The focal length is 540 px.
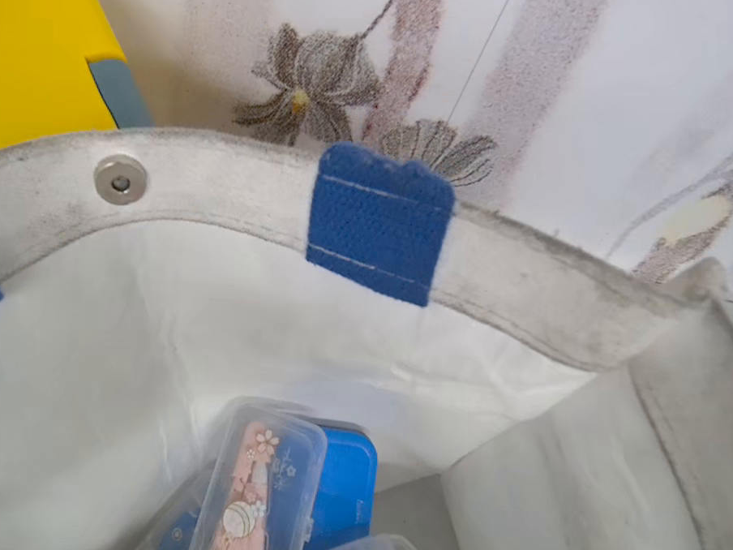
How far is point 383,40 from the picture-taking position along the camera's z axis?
332 millimetres

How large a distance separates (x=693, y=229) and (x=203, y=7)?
0.389m

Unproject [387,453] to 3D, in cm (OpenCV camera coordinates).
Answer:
(0.9, 8.5, 27.4)

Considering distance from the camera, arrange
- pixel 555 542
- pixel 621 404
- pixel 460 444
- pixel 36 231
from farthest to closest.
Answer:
pixel 460 444
pixel 555 542
pixel 621 404
pixel 36 231

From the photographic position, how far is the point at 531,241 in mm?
146

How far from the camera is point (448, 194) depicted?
151 millimetres

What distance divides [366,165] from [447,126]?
246 millimetres

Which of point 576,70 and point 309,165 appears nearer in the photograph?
point 309,165

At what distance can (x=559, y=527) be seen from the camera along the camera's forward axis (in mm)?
182

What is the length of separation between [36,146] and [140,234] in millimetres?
36

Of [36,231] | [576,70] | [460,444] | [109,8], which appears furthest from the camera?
[576,70]

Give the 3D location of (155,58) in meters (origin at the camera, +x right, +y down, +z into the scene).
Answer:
(-0.133, -0.126, 0.333)

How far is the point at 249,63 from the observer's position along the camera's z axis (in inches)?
13.33

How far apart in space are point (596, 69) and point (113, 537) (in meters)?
0.349

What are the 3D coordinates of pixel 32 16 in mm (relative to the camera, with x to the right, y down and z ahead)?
(-142, -103, 218)

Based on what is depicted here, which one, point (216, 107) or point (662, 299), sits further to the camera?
point (216, 107)

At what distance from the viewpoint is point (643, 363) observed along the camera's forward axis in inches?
5.73

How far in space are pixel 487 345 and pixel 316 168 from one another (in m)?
0.066

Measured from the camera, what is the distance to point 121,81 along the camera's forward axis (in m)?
0.218

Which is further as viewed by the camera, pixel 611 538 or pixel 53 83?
pixel 53 83

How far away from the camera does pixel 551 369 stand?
158 millimetres

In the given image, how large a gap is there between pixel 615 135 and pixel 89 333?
0.352 meters

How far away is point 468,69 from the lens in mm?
350
